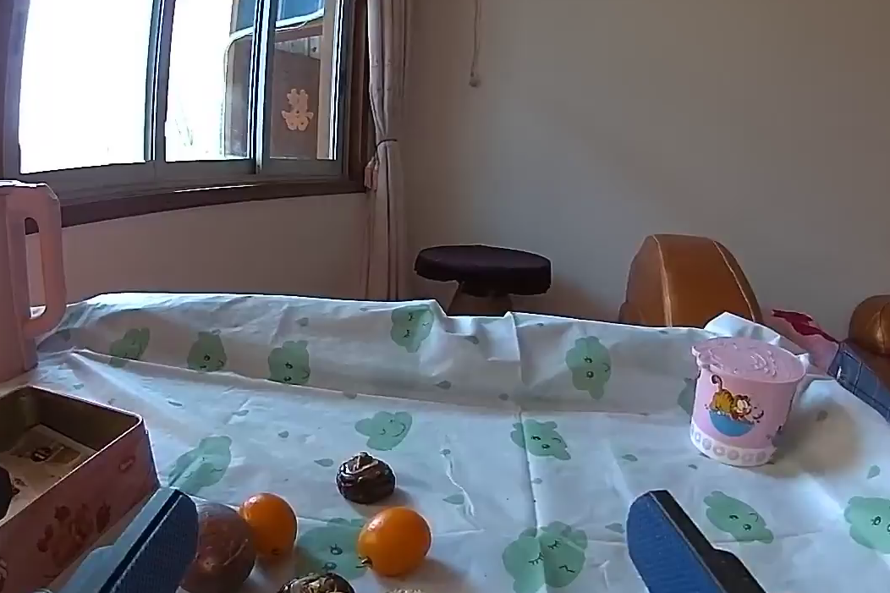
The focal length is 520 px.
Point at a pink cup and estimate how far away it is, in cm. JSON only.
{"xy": [745, 385], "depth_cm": 33.9}
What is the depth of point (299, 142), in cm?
217.3
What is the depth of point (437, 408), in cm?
45.2
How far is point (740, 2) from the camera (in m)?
1.72
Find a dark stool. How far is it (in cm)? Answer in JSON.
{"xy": [487, 274], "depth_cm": 208.5}
